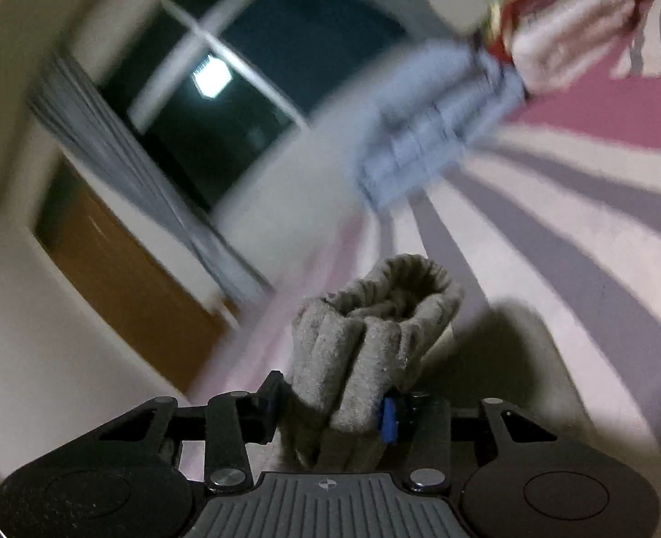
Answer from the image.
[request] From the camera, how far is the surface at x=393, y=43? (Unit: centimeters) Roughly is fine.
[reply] Somewhere near 151 cm.
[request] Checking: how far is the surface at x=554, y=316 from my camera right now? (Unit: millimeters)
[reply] Maybe 222 mm.
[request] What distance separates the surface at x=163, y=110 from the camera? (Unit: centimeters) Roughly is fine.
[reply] 176 cm.
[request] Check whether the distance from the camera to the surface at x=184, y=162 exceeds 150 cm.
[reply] Yes.
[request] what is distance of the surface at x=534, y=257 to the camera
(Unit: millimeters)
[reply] Close to 293 mm.
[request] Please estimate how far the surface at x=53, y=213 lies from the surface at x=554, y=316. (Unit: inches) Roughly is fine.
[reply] About 115 in.
